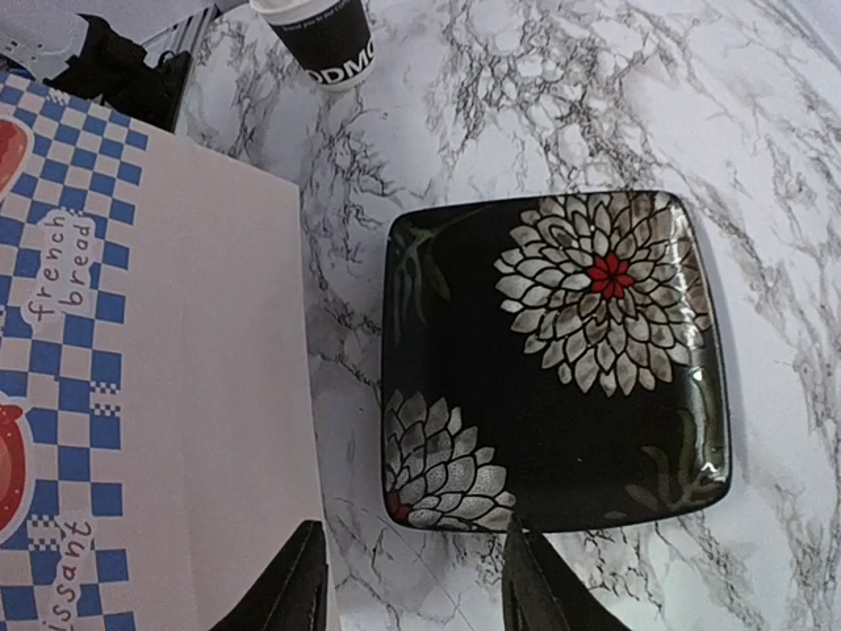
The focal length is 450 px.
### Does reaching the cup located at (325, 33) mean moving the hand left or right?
left

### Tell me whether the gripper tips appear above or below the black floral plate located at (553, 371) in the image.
below

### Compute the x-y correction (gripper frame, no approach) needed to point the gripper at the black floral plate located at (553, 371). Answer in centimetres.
8.2 cm to the right, 5.1 cm down

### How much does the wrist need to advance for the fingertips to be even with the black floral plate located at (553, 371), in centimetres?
14.6 cm

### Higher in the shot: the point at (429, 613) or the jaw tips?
the jaw tips

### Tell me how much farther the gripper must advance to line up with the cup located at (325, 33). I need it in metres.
0.311 m

